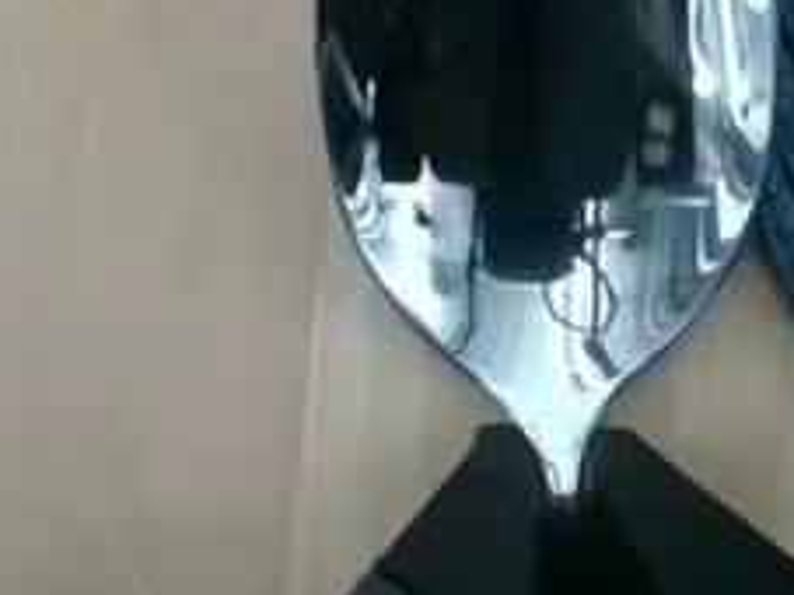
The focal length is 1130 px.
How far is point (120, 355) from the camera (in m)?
0.11
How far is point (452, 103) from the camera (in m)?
0.10
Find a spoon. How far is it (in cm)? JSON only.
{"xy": [547, 1], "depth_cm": 10.4}
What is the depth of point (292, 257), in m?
0.11
